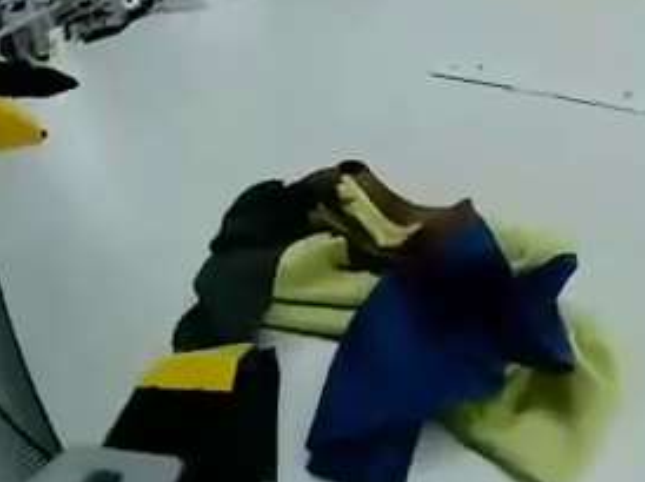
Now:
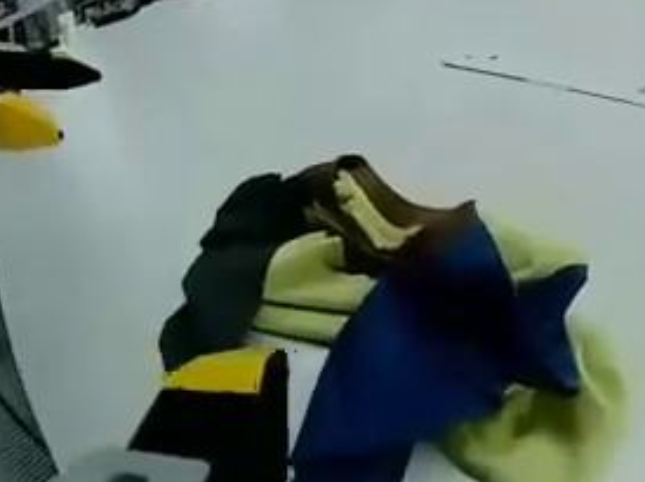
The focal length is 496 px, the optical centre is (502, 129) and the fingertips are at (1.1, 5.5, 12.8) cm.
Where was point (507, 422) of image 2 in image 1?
[508, 399]
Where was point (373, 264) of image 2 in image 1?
[376, 261]
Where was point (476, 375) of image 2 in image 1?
[479, 357]
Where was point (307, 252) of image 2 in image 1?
[313, 252]
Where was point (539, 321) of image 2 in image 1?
[534, 305]
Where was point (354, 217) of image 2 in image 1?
[357, 218]
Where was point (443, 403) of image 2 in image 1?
[447, 385]
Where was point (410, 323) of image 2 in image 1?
[415, 314]
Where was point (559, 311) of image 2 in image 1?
[551, 296]
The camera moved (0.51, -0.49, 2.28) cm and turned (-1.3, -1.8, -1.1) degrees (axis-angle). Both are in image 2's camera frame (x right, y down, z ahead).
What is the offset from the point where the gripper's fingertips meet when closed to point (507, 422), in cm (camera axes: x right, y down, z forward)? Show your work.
In image 1: (508, 399)
Lens distortion: too large to triangulate
Depth by eye: about 19.9 cm
Right of the camera: about 0.2 cm
Down from the camera: about 13.4 cm
From the fingertips = (right, down, depth) - fingertips = (0.2, 13.4, 19.9) - (1.1, 5.5, 12.8) = (-0.9, 7.9, 7.1) cm
Would closing now pinch that exact spot? no
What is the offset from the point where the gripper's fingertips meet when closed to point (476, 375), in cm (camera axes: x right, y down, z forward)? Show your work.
In image 1: (479, 357)
Lens distortion: too large to triangulate
Depth by eye: about 20.8 cm
Right of the camera: about -1.2 cm
Down from the camera: about 11.3 cm
From the fingertips = (right, down, depth) - fingertips = (-1.2, 11.3, 20.8) - (1.1, 5.5, 12.8) = (-2.3, 5.8, 8.0) cm
Would closing now pinch that exact spot? no
